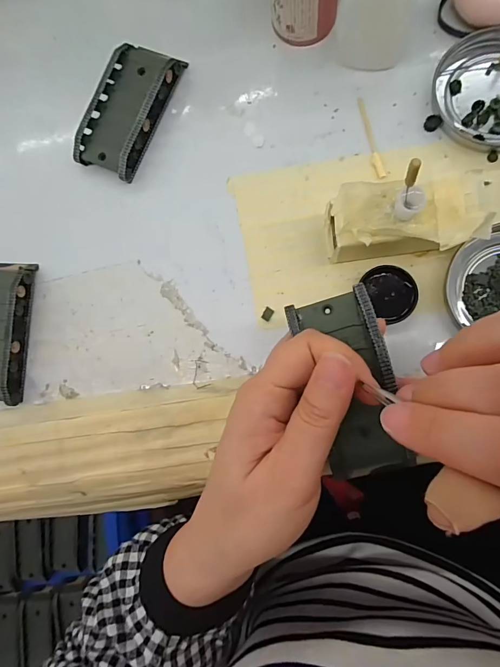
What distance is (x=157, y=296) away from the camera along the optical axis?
259 mm

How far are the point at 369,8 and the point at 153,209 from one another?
175mm

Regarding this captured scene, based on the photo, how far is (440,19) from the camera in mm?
254

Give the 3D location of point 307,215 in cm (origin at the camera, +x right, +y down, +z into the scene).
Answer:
(3.8, -7.8, 25.2)

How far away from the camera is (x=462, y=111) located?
245 millimetres

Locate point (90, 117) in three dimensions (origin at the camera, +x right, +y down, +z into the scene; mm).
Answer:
(-111, -150, 263)

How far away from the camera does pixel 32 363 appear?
10.51 inches

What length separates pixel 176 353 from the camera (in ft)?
0.830

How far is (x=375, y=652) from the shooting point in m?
0.212

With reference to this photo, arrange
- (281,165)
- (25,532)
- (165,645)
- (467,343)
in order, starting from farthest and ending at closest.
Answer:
(25,532) → (281,165) → (165,645) → (467,343)

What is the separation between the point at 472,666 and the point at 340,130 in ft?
1.047

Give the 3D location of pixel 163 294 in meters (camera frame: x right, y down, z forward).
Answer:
(-0.059, -0.027, 0.259)

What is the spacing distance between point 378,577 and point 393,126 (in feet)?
1.102

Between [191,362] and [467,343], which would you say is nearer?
[467,343]

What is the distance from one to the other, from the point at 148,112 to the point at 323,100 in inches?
4.71

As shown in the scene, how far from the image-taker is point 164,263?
0.858 feet

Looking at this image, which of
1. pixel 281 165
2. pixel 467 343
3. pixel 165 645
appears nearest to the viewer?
pixel 467 343

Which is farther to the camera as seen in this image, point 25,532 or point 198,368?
point 25,532

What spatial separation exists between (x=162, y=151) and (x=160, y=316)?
0.119 m

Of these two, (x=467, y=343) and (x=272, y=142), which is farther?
(x=272, y=142)

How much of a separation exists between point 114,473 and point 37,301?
0.133m

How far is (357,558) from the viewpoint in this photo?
33.3 cm

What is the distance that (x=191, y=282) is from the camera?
0.257m
